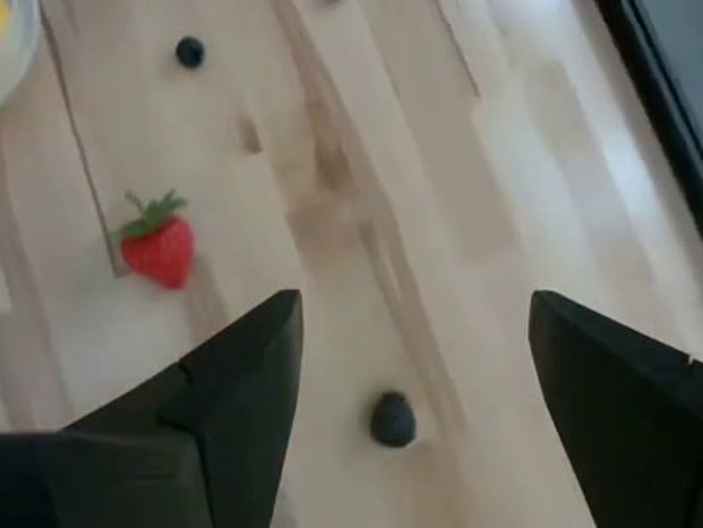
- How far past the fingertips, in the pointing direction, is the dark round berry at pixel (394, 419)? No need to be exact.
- 13 cm
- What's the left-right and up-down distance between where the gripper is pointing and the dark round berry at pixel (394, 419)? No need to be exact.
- 0 cm left and 14 cm down
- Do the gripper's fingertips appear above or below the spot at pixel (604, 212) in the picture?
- below
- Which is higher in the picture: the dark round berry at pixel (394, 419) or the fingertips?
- the fingertips
